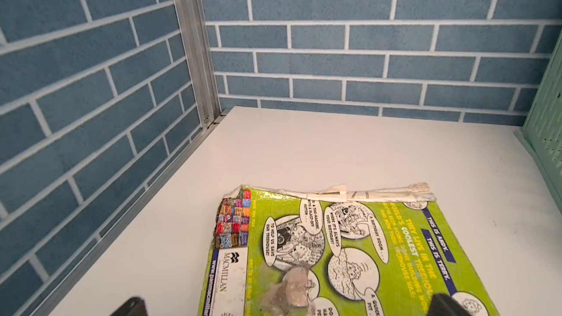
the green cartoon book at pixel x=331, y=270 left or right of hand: right
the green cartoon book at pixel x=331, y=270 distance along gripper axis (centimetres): 8.5
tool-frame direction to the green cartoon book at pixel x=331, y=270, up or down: down
